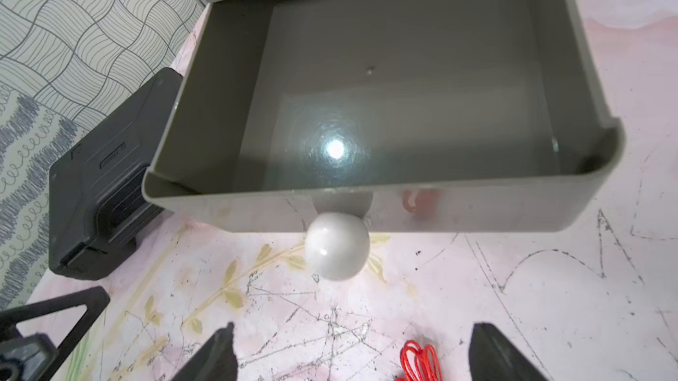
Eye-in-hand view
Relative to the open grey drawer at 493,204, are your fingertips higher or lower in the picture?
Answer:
In the picture, the fingertips appear lower than the open grey drawer at 493,204.
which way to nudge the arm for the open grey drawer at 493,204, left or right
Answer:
Confirmed: right.
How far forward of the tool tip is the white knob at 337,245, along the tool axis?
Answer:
4.2 centimeters in the pointing direction.
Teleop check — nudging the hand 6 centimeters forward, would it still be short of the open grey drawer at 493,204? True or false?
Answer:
False
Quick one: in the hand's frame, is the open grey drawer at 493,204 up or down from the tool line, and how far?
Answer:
Shift 2.3 centimeters up.
